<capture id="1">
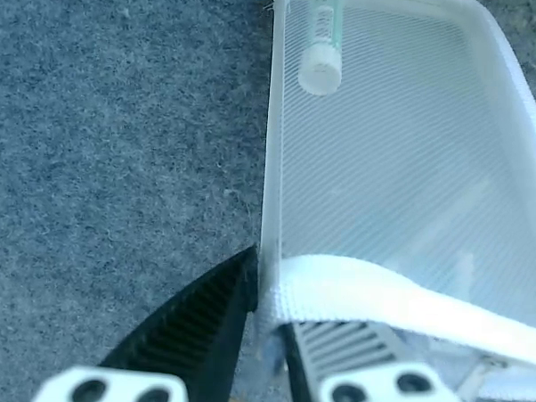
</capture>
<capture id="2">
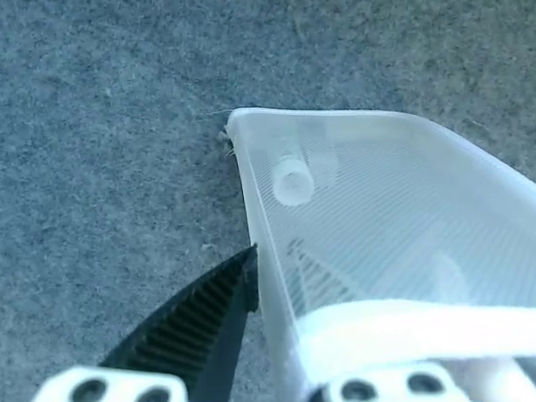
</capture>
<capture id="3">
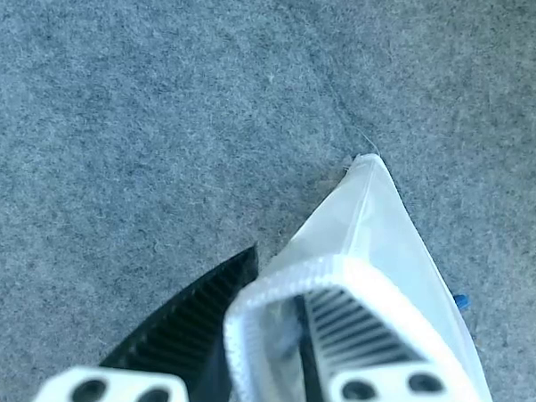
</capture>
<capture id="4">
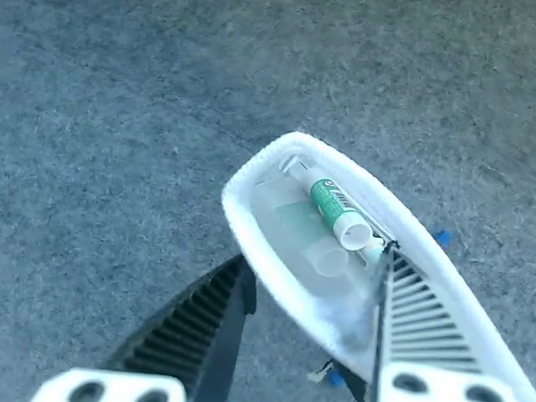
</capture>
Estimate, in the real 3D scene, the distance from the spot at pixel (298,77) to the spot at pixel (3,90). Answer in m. Somewhere around 0.24 metres.
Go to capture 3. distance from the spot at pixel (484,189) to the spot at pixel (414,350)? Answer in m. Close to 0.23 metres.
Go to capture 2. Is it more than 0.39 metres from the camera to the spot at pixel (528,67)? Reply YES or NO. NO
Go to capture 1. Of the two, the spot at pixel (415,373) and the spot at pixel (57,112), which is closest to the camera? The spot at pixel (415,373).
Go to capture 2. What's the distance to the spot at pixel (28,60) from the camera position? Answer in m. Its depth is about 0.26 metres.
